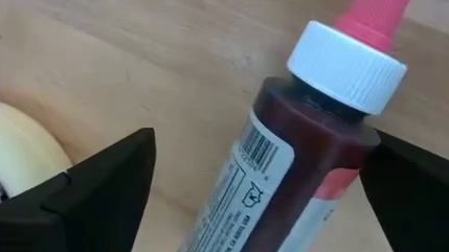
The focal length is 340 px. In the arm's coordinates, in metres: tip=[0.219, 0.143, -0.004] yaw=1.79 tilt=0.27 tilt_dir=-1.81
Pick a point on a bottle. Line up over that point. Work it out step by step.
Bottle: pixel (307, 141)
Where the gripper would land: (264, 144)
Error right in the picture: about 0.013 m
Error up in the picture: about 0.013 m
Picture right, in the arm's axes = (cos(yaw), sin(yaw)) = (cos(1.79), sin(1.79)) = (-0.217, 0.976)
Picture up, in the arm's axes = (-sin(yaw), cos(yaw)) = (-0.976, -0.217)
Move = error right * picture right + error up * picture up = 0.013 * (-0.217, 0.976) + 0.013 * (-0.976, -0.217) = (-0.016, 0.010) m
Goal = tip + move = (0.219, 0.143) + (-0.016, 0.010) = (0.203, 0.153) m
Distance to move = sqrt((-0.016)^2 + 0.010^2) = 0.019 m
Lined up already (within 0.02 m)? 0.019 < 0.02, so yes
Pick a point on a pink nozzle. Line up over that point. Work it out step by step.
Pink nozzle: pixel (372, 18)
Where the gripper would land: (264, 144)
Error right in the picture: about 0.026 m
Error up in the picture: about 0.040 m
Picture right, in the arm's axes = (cos(yaw), sin(yaw)) = (cos(1.79), sin(1.79)) = (-0.217, 0.976)
Picture up, in the arm's axes = (-sin(yaw), cos(yaw)) = (-0.976, -0.217)
Move = error right * picture right + error up * picture up = 0.026 * (-0.217, 0.976) + 0.040 * (-0.976, -0.217) = (-0.045, 0.017) m
Goal = tip + move = (0.219, 0.143) + (-0.045, 0.017) = (0.174, 0.160) m
Distance to move = sqrt((-0.045)^2 + 0.017^2) = 0.048 m
Lined up already (within 0.02 m)? 0.048 >= 0.02, so no
